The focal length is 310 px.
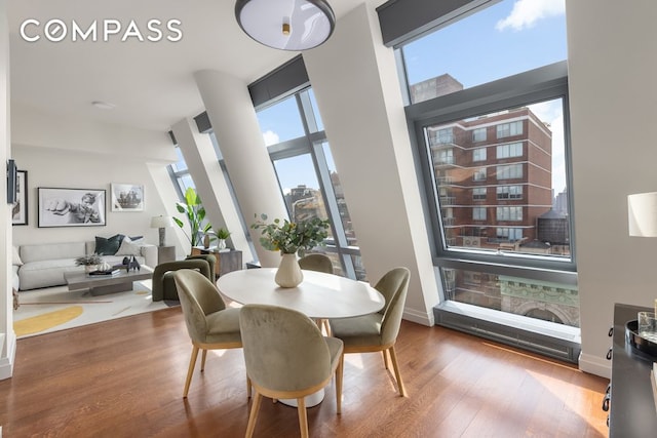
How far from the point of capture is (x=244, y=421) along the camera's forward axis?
2.07 metres

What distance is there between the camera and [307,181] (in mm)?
4812

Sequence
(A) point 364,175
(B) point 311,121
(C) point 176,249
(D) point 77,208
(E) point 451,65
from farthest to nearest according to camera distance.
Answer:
(C) point 176,249 → (D) point 77,208 → (B) point 311,121 → (A) point 364,175 → (E) point 451,65

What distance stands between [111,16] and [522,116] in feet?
12.9

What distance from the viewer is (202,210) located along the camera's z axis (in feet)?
22.3

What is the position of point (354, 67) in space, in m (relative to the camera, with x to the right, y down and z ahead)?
(0.25, -1.44, 2.97)

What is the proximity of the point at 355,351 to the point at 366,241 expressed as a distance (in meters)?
1.70

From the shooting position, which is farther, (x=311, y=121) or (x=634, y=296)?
(x=311, y=121)

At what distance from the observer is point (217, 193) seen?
6.24 m

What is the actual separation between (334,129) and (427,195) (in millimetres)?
1251

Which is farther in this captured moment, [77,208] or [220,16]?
[77,208]

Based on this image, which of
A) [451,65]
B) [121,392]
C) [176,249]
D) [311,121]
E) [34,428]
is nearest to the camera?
[34,428]

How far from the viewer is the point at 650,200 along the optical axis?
1.54m

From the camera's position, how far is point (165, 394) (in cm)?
238

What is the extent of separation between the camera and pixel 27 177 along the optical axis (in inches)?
240

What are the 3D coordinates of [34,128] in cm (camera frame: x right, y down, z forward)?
(-519, -159, 554)

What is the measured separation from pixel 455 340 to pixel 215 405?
2.36m

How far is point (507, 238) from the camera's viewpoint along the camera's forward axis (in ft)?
10.1

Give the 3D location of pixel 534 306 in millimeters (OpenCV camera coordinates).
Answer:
(2055, 871, 3135)

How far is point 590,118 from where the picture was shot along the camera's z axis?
2.12 m

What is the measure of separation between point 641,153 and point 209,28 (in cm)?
376

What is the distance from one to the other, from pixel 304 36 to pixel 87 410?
2.91 meters

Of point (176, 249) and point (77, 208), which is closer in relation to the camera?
point (77, 208)
